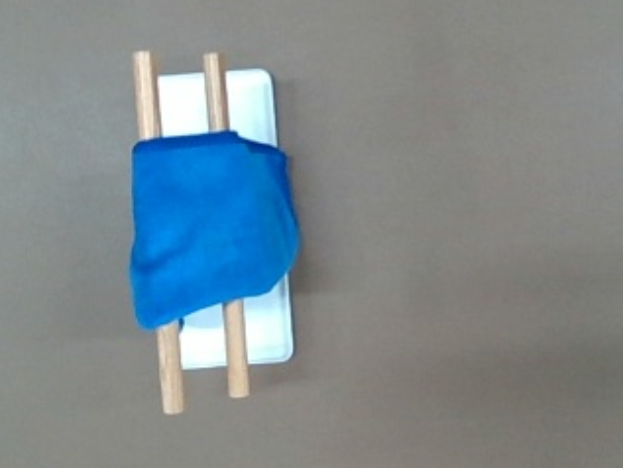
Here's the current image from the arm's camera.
Which is nearer to us in this shot, pixel [36, 227] or pixel [217, 85]?
Answer: pixel [217, 85]
is the camera less than 100cm away from pixel [592, 429]
Answer: yes
What's the range from the camera to pixel [260, 352]? Answer in cm. Leave out the unit.
Answer: 63.7
Now find how far pixel [248, 301] is from pixel [36, 227]. Answer in cm. Leave out the unit.
Answer: 18.5
Quick one: depth of pixel [248, 301]? Answer in cm. Leave out the unit.
Answer: 63.5
Straight-line distance, pixel [372, 349] to pixel [456, 99]? Answer in cm. Leave out the unit.
Answer: 21.9
